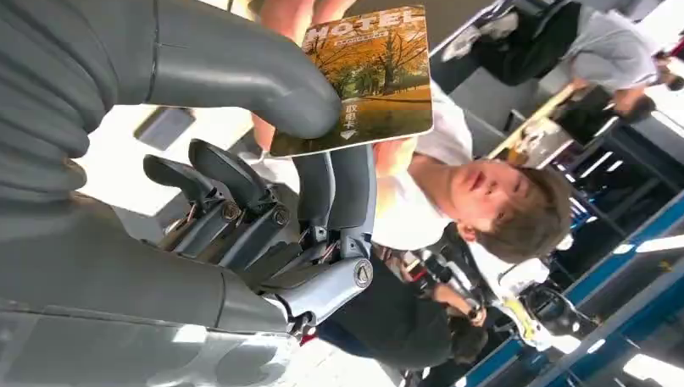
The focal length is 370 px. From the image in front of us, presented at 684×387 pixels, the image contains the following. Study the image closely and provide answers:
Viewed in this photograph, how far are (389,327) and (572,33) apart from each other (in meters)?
1.93

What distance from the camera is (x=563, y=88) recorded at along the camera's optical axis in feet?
7.95

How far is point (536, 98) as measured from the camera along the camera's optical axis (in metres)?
2.55

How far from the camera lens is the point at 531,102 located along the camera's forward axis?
2.55 m

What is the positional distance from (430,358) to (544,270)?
2.375 feet

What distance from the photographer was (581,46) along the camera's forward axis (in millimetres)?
2065

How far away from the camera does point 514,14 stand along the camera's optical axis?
2270mm

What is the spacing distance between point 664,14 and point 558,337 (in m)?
3.59

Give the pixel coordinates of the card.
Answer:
(366, 81)

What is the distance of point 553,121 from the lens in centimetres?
258.1

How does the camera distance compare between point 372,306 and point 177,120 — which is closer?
point 177,120

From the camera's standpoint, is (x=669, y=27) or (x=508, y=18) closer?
(x=508, y=18)

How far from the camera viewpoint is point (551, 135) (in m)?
2.64

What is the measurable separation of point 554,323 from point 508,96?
5.097 ft

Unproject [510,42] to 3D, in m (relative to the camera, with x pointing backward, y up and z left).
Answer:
(-2.400, 0.992, -1.107)

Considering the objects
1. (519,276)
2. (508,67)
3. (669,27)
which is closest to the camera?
(519,276)

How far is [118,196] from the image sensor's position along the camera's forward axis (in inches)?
21.75

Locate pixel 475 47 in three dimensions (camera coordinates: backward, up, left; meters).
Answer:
(-2.511, 1.001, -0.918)
